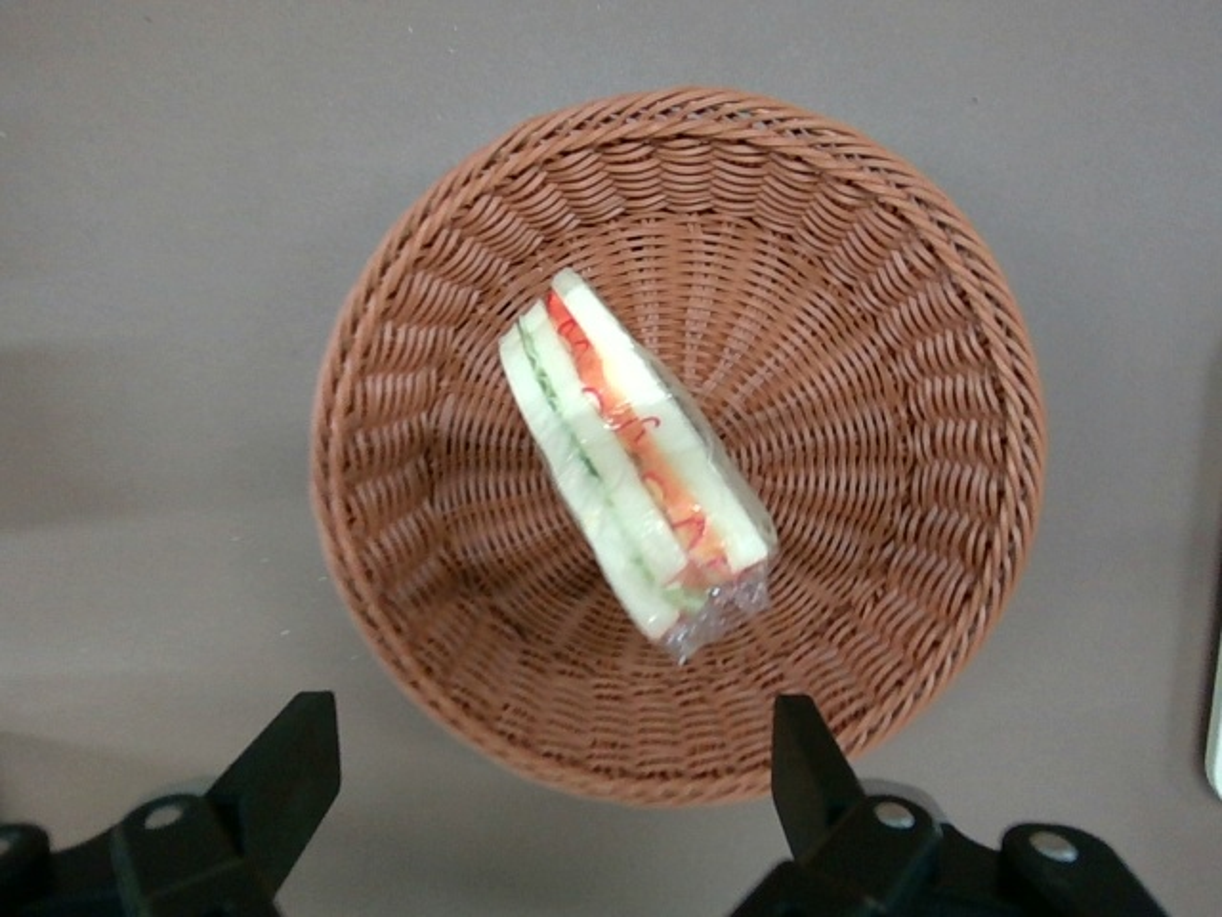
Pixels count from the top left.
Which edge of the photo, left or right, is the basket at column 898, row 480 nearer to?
Right.

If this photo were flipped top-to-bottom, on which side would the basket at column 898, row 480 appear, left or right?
Right.

